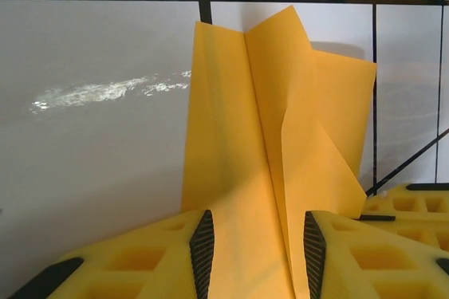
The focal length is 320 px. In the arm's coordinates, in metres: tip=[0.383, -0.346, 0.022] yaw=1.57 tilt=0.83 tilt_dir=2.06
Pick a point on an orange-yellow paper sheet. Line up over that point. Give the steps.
Orange-yellow paper sheet: at (281, 107)
Where the gripper would land: (229, 210)
Error right in the image ~ 0.014 m
Error up in the image ~ 0.033 m
Image right, in the arm's axes = (cos(yaw), sin(yaw)) = (cos(1.57), sin(1.57)) = (0.001, 1.000)
Image up, in the arm's axes = (-sin(yaw), cos(yaw)) = (-1.000, 0.001)
Move = error right * image right + error up * image up = 0.014 * (0.001, 1.000) + 0.033 * (-1.000, 0.001) = (-0.033, 0.014) m
New position = tip + move = (0.383, -0.346) + (-0.033, 0.014) = (0.350, -0.332) m
Distance to move = sqrt((-0.033)**2 + 0.014**2) = 0.036 m
Lined up before moving (within 0.02 m)? 0.036 >= 0.02, so no
